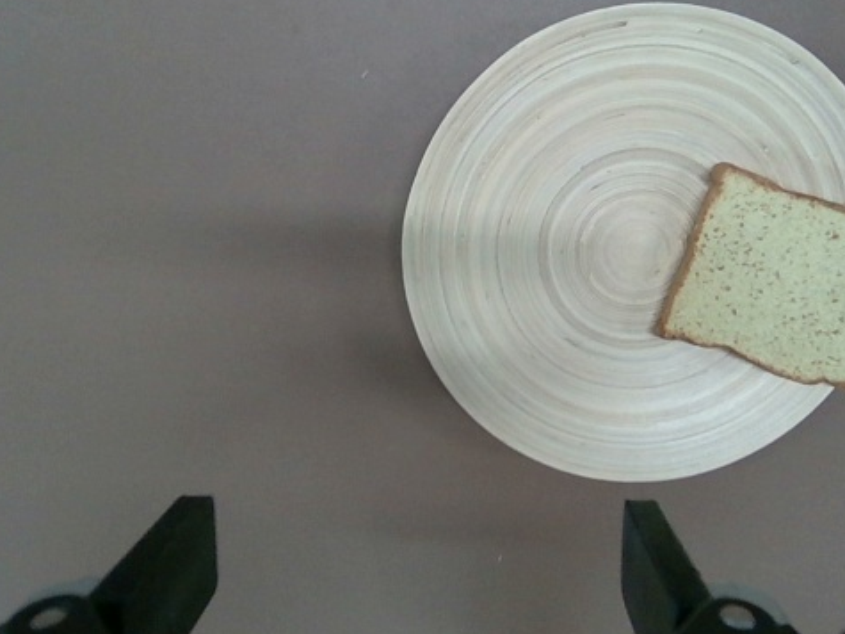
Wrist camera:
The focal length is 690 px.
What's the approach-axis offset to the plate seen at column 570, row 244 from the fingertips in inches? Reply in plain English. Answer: 11.3 in along the approach axis.
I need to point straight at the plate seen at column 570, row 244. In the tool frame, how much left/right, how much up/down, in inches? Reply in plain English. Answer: It's 3.0 in right and 1.6 in up.
